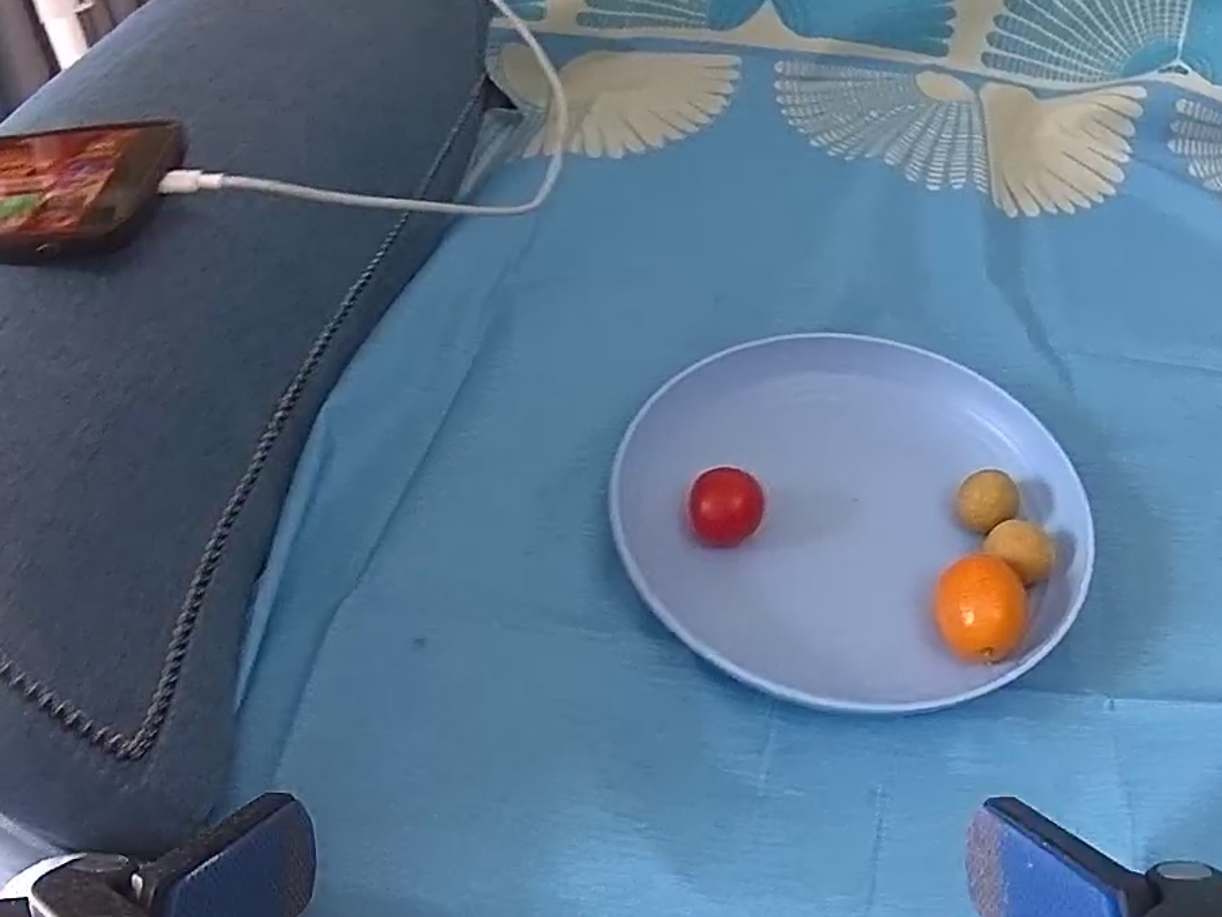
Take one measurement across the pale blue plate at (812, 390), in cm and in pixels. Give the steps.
Physical size: about 19.0 cm
Edge pixels: (615, 461), (1088, 588)
Size in pixels = sqrt((1088 - 615)^2 + (588 - 461)^2) = 490 px
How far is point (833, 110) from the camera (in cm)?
59.4
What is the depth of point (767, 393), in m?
0.433
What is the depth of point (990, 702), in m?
0.350
